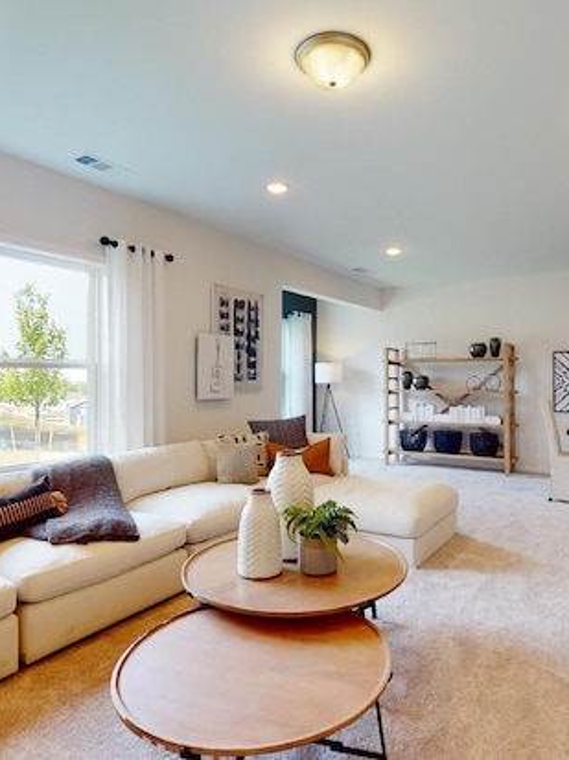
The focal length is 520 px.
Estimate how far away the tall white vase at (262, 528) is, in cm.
199.1
